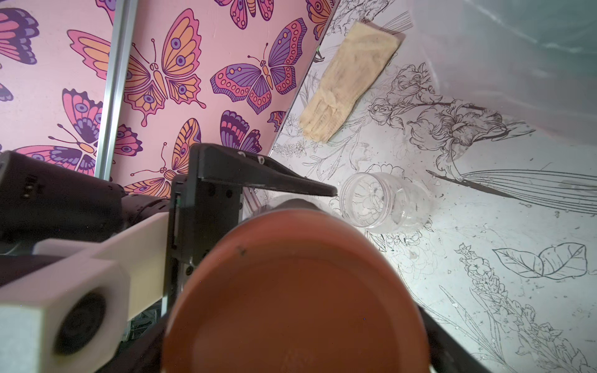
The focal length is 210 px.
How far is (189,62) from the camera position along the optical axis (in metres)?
0.500

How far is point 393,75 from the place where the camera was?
37.5 cm

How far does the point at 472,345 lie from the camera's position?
0.251m

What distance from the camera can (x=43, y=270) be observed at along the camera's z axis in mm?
72

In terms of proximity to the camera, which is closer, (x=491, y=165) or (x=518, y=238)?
(x=518, y=238)

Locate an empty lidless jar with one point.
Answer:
(384,203)

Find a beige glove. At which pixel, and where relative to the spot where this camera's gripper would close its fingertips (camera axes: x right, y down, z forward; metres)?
(349, 80), offset (0.117, -0.250, 0.344)

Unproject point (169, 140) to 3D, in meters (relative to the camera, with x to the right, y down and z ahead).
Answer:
(-0.339, -0.108, 0.574)

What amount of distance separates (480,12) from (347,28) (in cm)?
46.1

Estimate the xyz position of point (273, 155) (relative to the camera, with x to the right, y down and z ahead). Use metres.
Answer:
(-0.061, -0.078, 0.639)

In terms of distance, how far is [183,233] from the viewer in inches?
5.09

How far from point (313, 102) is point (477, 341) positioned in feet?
1.556

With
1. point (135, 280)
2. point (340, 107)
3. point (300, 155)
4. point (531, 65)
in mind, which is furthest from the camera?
point (300, 155)

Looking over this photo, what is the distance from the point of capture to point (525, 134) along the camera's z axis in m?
0.241

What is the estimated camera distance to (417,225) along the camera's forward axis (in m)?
0.313

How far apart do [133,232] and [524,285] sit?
361mm

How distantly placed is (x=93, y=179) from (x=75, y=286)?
127mm

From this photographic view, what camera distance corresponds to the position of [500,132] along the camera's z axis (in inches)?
10.13

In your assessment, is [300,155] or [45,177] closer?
[45,177]
